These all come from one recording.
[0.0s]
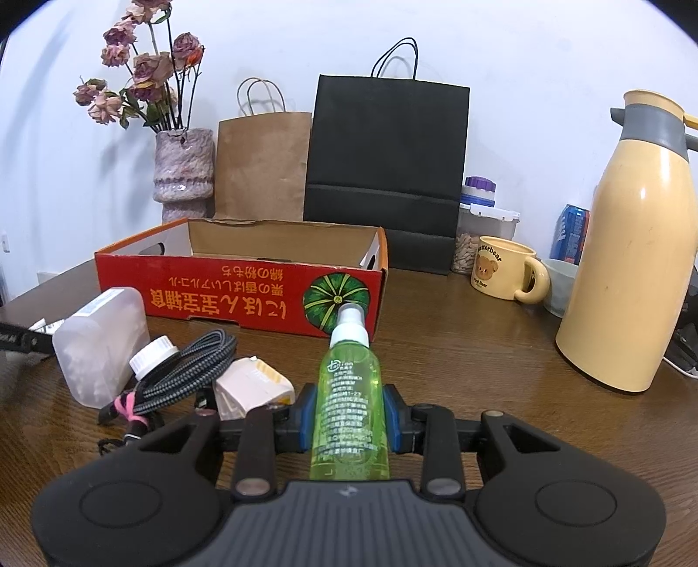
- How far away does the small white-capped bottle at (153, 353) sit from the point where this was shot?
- Approximately 20.0 centimetres.
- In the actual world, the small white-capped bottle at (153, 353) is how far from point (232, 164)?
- Approximately 49.7 centimetres.
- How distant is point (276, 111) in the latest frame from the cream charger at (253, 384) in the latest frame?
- Approximately 60.6 centimetres.
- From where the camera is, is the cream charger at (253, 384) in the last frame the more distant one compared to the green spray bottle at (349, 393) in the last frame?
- Yes.
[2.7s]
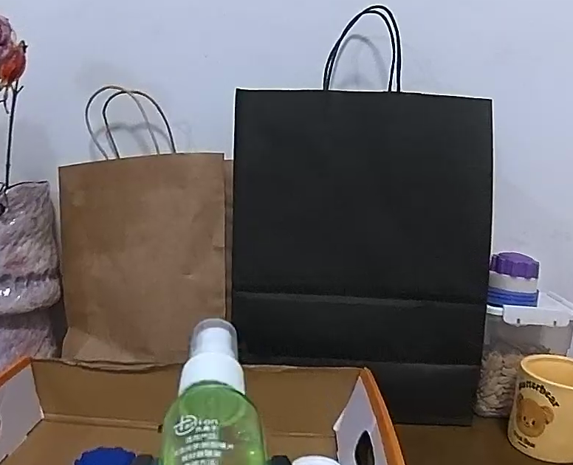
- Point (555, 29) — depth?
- Approximately 59.1 centimetres.
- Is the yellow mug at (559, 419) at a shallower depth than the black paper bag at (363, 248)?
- Yes.
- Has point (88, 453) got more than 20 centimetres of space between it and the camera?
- Yes.
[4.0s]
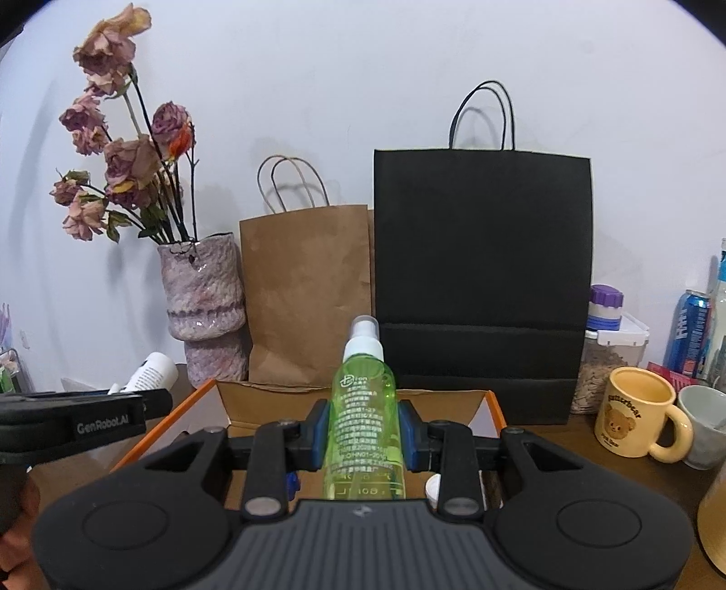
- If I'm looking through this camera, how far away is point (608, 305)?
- Approximately 32.9 centimetres.
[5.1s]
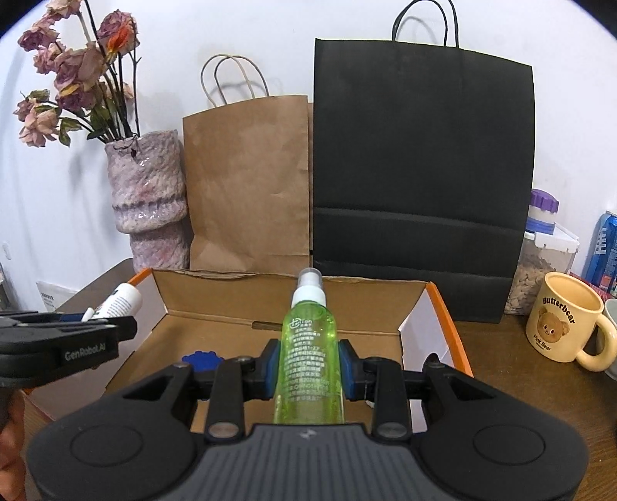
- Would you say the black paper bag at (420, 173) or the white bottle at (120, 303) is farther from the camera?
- The black paper bag.
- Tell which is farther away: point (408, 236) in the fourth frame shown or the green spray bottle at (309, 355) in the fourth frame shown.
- Point (408, 236) in the fourth frame shown.
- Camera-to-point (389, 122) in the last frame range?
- Approximately 25.7 centimetres.
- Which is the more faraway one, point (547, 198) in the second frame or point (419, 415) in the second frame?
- Point (547, 198) in the second frame.
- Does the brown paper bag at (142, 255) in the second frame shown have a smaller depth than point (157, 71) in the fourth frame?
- No.
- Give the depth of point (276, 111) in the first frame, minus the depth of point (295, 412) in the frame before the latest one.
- 17.1 centimetres.
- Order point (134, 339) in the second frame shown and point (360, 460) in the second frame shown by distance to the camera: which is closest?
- Point (360, 460) in the second frame shown.
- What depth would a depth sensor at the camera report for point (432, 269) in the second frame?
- Approximately 51.7 centimetres.
